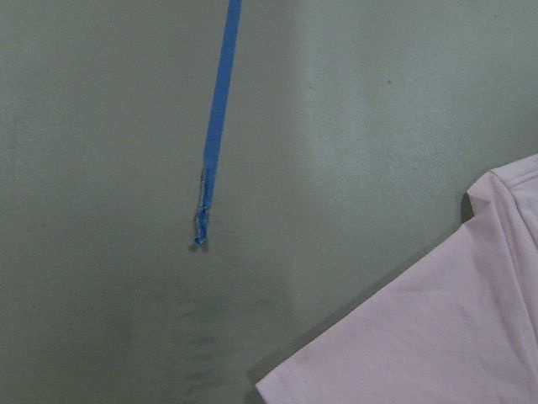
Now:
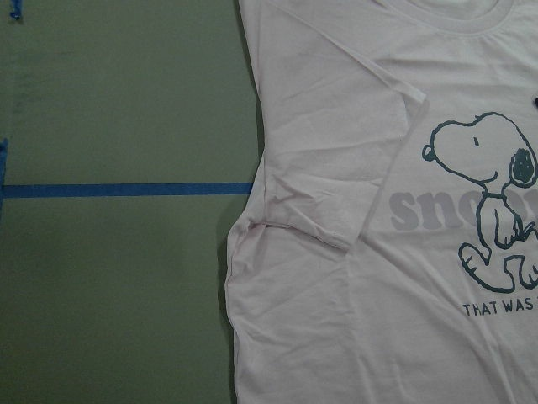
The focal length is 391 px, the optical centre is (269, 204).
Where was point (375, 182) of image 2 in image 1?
out of view
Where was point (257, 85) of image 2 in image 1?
[528, 352]
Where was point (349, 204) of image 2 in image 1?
out of view
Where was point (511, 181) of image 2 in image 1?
out of view
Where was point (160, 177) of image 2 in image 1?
out of view
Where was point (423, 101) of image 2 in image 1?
out of view
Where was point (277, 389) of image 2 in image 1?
out of view
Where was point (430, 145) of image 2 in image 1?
out of view
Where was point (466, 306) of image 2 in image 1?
out of view
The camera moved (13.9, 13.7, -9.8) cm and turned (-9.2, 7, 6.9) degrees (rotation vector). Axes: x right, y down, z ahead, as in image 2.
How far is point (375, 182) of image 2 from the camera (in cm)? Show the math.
Same point in image 1: out of view, so can't triangulate
Depth ≈ 34.5 cm
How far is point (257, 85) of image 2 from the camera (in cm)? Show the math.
Same point in image 1: (528, 352)
Lens distortion: small
Corrected for the turn = (528, 352) rotated by (9.2, -7, -6.9) degrees = (466, 251)
Shift in x = 466 - 257 = 209 px
Pixels from centre = 466 - 269 = 197 px
Depth = (focal length · move right - pixels from centre · move ahead) / shift = (391 · 13.9 - 197 · (-9.8)) / 209 = (5434.9 - (-1930.6)) / 209 = 7365.5 / 209 = 35.2 cm
